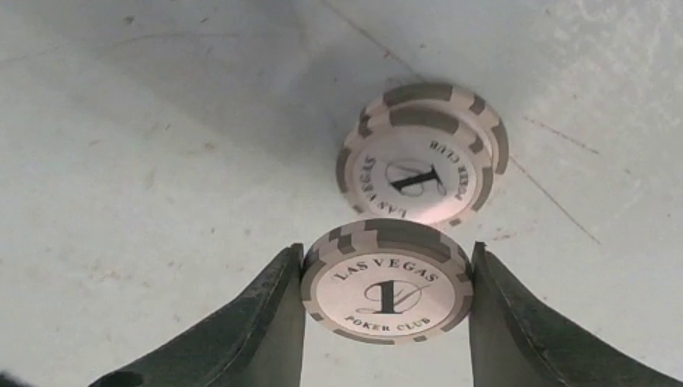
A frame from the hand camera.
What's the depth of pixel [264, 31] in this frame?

approximately 13.9 centimeters

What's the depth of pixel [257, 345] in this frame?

approximately 8.9 centimeters

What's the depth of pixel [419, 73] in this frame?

approximately 14.0 centimeters

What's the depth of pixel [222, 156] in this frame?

approximately 16.7 centimeters

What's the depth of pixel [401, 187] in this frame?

approximately 15.7 centimeters

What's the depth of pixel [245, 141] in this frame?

approximately 16.2 centimeters

